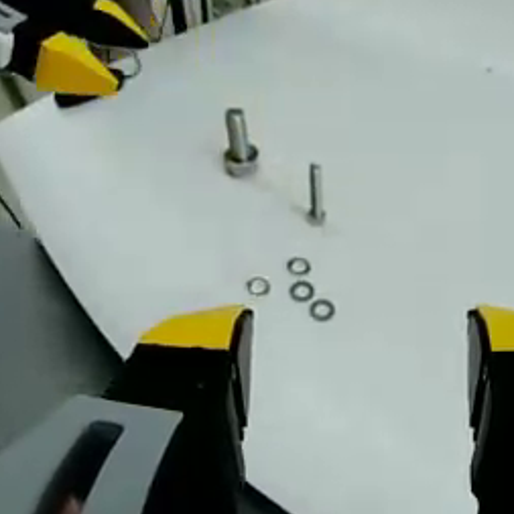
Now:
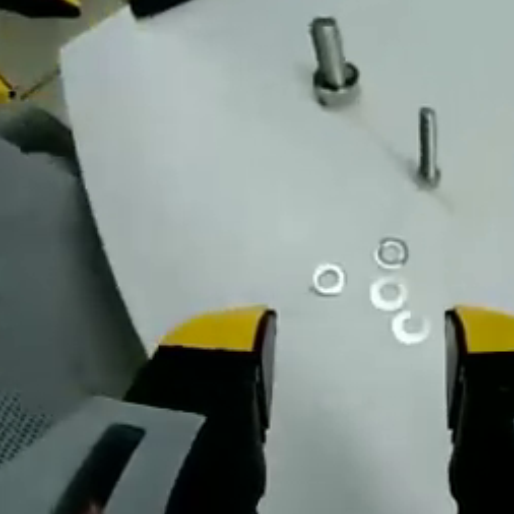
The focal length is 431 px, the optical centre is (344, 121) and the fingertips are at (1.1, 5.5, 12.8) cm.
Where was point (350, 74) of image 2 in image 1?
[251, 152]
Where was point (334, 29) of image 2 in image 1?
[241, 117]
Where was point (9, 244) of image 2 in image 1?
out of view
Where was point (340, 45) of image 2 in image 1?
[244, 129]
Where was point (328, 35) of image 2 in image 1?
[237, 122]
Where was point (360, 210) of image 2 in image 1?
[271, 241]
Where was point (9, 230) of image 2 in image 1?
out of view
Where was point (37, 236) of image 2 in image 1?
[3, 276]
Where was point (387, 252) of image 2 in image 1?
[295, 266]
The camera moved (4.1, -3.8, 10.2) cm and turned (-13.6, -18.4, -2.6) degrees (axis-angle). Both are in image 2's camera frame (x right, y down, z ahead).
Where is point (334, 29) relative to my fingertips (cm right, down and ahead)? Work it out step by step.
Match in image 1: (241, 117)
Lens distortion: small
Corrected for the turn = (241, 117) rotated by (13.6, 18.4, 2.6) degrees = (384, 11)
Shift in x = 384 - 334 = 50 px
Pixels from centre = 384 - 344 = 40 px
Depth = (focal length × move right - pixels from centre × move ahead) / shift = (431 × 4.1 - 40 × 10.2) / 50 = (1767.1 - 408) / 50 = 1359.1 / 50 = 27.2 cm
Right of the camera = (x - centre x) × depth / focal length = (334 - 344) × 27.2 / 431 = -0.6 cm
Down from the camera = (y - centre y) × depth / focal length = (29 - 121) × 27.2 / 431 = -5.8 cm
From the fingertips = (right, down, depth) - fingertips = (-0.6, -5.8, 27.2) - (1.1, 5.5, 12.8) = (-1.7, -11.3, 14.4) cm
Is that point where the fingertips would close? no
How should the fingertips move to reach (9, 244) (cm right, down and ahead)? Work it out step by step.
Match in image 1: out of view, so can't triangulate
Depth ≈ 21.3 cm
Right of the camera ≈ -22.4 cm
Down from the camera ≈ 8.3 cm
From the fingertips = (right, down, depth) - fingertips = (-22.4, 8.3, 21.3) - (1.1, 5.5, 12.8) = (-23.5, 2.8, 8.5) cm
Is that point where the fingertips would close? no
